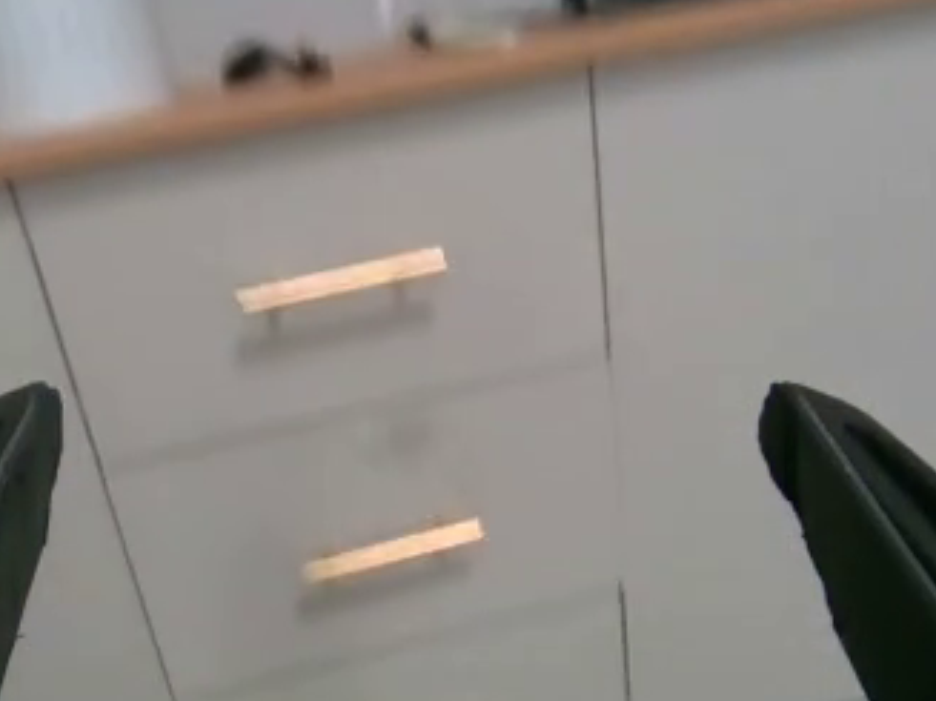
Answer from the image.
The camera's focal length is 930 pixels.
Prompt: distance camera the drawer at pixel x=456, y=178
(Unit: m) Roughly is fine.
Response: about 0.70 m

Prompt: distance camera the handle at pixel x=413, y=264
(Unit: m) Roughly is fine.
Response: about 0.71 m

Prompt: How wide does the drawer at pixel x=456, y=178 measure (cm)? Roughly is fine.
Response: about 21 cm

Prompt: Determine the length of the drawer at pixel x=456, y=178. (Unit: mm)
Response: about 420 mm

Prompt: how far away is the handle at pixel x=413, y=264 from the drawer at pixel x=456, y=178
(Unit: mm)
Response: about 71 mm

